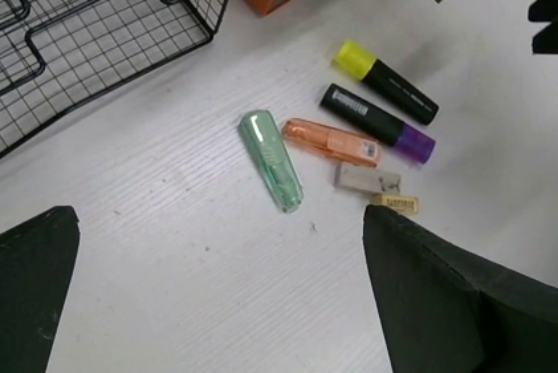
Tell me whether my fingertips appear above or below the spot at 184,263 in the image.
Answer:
above
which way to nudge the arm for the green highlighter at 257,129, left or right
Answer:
right
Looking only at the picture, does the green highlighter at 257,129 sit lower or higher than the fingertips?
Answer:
higher
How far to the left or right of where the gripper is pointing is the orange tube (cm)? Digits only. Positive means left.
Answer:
-8.6
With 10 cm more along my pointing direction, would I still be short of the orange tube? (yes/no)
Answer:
yes
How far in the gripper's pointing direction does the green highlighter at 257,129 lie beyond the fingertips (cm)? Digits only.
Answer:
20.4
